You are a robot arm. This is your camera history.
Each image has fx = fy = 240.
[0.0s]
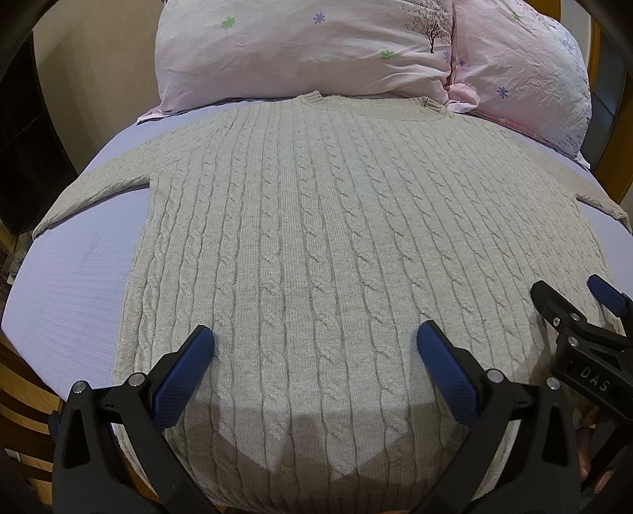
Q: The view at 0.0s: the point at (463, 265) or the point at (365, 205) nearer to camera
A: point at (463, 265)
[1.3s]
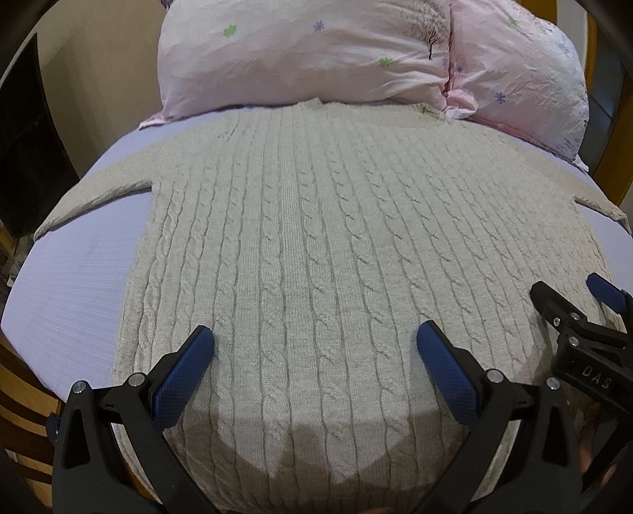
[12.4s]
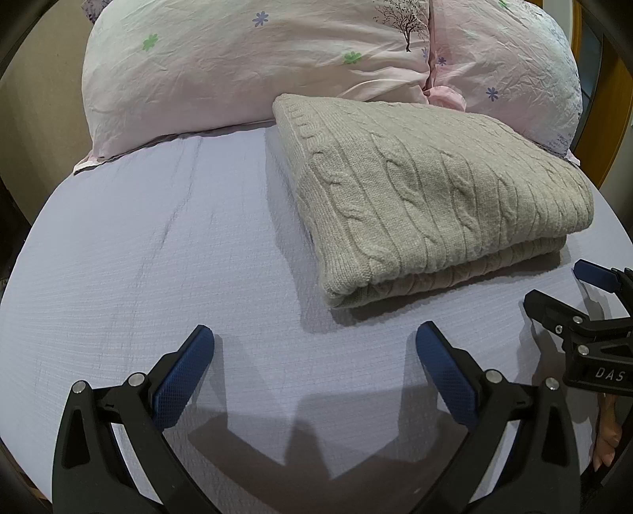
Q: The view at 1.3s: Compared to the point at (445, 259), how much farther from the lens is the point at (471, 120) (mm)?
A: 199
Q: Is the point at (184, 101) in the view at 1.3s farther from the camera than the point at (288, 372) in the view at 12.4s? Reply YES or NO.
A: YES.
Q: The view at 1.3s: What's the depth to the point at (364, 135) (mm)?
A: 245
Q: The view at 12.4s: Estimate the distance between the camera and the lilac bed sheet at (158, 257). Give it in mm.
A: 151
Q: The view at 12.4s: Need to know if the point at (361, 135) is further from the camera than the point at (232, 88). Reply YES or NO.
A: NO.
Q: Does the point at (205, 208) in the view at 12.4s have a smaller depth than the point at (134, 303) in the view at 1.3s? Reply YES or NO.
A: NO.
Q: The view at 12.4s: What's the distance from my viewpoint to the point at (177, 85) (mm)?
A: 190
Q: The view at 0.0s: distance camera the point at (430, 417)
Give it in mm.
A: 89
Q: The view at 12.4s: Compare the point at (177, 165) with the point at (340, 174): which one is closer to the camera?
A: point at (340, 174)
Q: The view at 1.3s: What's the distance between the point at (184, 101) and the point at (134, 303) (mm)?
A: 377
